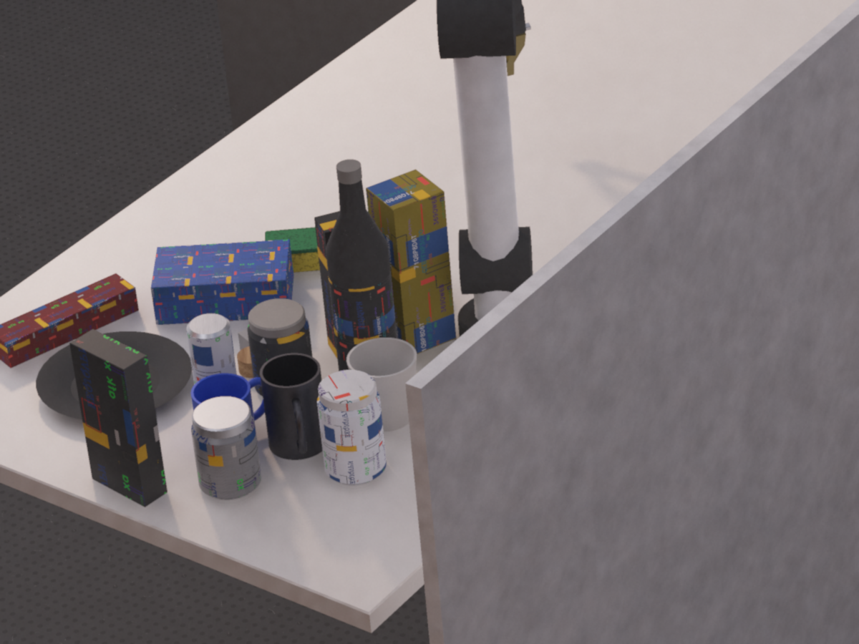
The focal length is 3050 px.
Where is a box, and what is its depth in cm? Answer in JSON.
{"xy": [219, 279], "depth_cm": 389.4}
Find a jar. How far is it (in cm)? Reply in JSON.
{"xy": [225, 448], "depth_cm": 354.9}
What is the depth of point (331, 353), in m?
3.84
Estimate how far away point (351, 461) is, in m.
3.58
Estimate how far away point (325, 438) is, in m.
3.58
